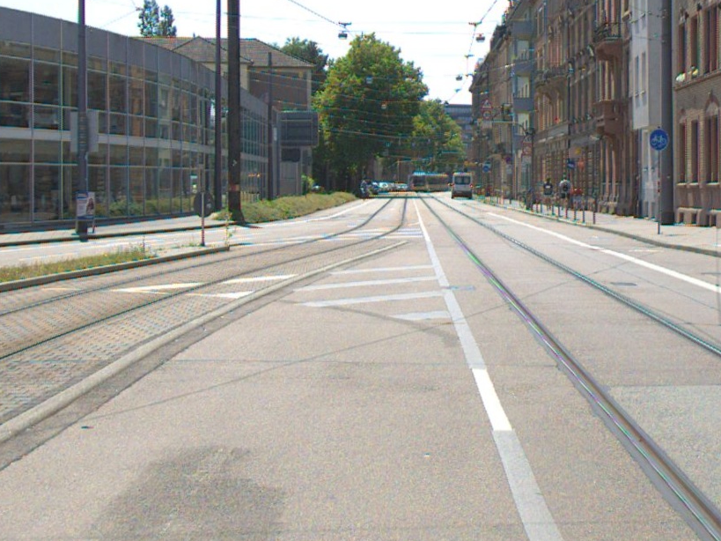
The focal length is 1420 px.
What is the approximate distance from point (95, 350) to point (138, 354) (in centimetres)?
98

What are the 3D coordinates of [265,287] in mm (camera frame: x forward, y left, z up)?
(20882, 1377, -235)

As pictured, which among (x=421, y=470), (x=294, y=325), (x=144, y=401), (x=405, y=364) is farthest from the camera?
(x=294, y=325)

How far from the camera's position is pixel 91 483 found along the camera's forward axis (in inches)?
293

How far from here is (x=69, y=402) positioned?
994cm

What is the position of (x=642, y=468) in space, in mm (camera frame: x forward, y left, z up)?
(7713, -1531, -1025)

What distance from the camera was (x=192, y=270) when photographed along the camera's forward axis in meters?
25.4

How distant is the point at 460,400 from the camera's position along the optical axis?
10124mm

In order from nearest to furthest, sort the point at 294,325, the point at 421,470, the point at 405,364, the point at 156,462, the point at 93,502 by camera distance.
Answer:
the point at 93,502 < the point at 421,470 < the point at 156,462 < the point at 405,364 < the point at 294,325

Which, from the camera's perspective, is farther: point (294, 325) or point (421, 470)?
point (294, 325)

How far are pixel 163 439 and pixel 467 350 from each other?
15.8ft

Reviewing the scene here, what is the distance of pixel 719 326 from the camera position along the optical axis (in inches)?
596

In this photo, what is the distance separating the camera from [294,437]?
28.5 ft

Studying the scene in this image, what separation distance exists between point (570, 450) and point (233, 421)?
2.32 m

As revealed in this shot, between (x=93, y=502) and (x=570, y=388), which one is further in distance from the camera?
(x=570, y=388)

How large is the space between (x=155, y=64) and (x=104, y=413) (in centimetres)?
5335

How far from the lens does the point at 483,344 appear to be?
537 inches

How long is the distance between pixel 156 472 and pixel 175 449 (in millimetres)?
744

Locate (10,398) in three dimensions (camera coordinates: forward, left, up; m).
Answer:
(10.44, 2.49, -0.86)

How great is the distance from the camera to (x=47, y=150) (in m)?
53.8

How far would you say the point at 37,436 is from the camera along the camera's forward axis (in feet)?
28.7

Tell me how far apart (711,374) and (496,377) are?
1.76 metres
